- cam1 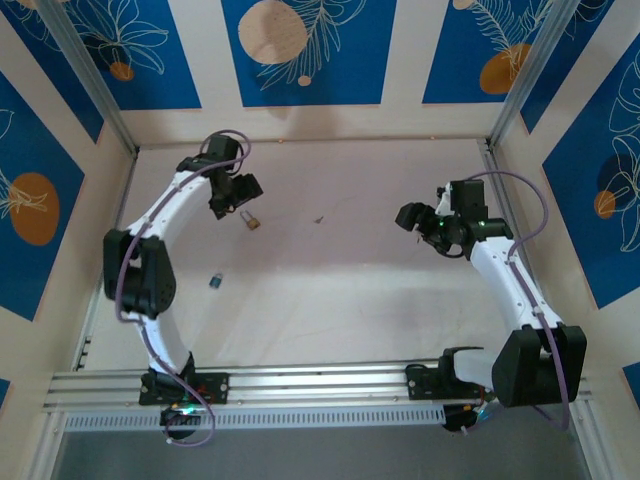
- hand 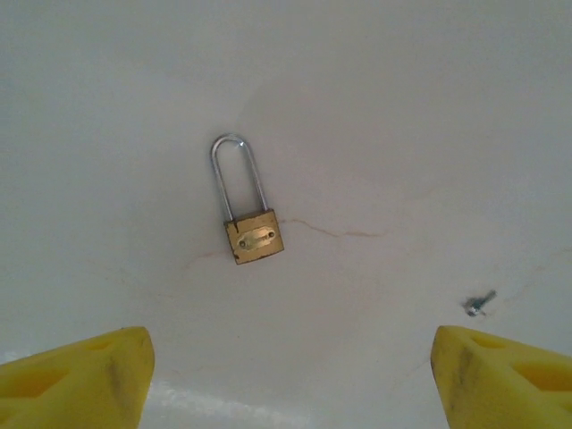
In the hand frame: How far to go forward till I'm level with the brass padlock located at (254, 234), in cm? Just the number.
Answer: 10.6
